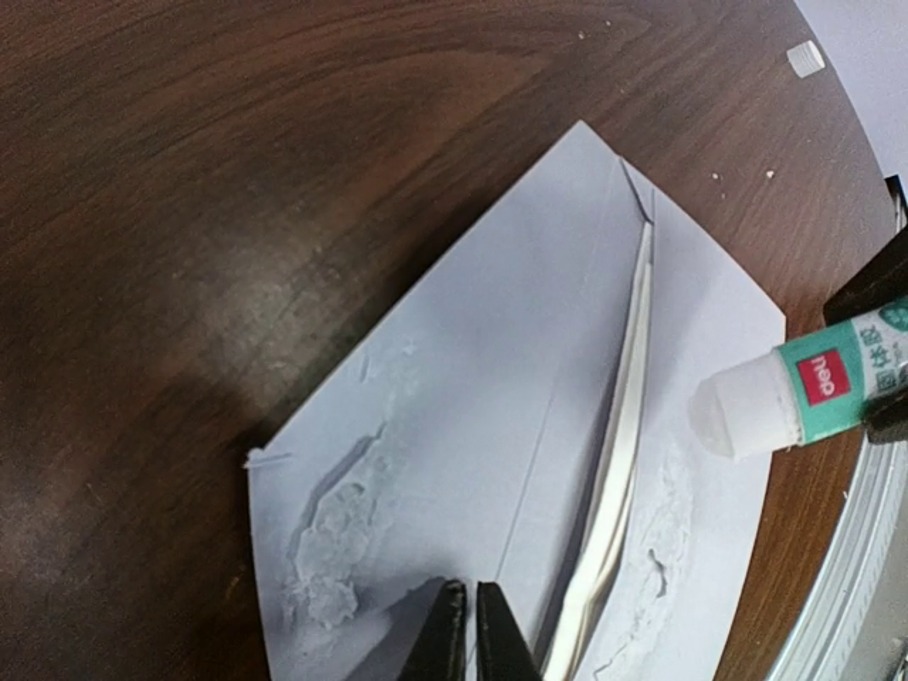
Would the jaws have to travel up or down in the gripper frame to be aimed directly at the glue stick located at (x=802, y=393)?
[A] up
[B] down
[A] up
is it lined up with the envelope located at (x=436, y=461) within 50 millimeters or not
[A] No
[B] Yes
[B] Yes
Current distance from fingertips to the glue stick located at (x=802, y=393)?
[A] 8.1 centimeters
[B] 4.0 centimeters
[A] 8.1 centimeters
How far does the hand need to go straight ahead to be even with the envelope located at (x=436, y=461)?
1.5 centimeters
